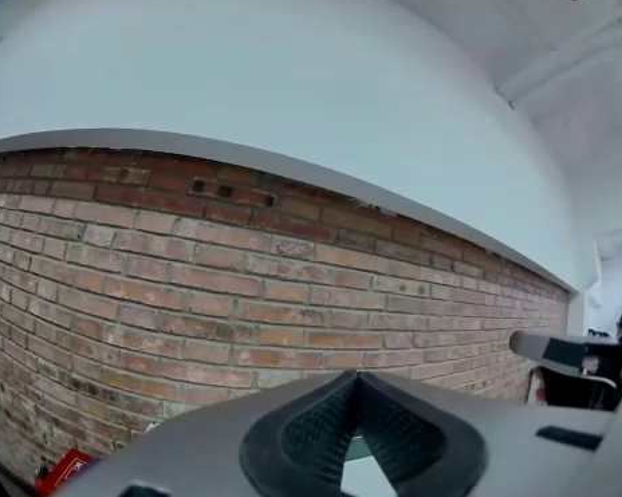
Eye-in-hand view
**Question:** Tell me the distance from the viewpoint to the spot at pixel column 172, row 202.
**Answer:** 0.514 metres, roughly.

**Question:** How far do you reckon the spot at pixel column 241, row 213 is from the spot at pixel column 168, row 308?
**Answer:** I get 0.304 metres.

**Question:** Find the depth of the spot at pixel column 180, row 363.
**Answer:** Estimated at 0.437 metres.

